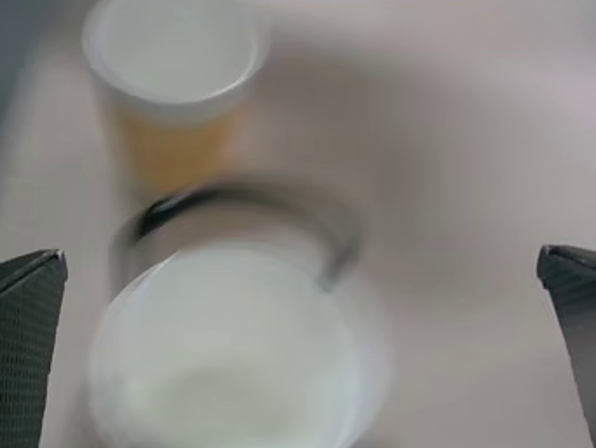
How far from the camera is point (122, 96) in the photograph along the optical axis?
264 millimetres

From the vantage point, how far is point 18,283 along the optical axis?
82 millimetres

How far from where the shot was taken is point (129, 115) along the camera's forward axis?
0.914ft

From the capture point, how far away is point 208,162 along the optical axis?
31.5cm

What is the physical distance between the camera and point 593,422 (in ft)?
0.302

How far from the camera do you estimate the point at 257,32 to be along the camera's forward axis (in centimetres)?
27.5

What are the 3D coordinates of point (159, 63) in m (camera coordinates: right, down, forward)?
(-0.056, -0.064, 0.272)

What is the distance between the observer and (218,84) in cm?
26.9

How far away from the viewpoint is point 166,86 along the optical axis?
267 mm

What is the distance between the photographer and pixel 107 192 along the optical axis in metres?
0.320
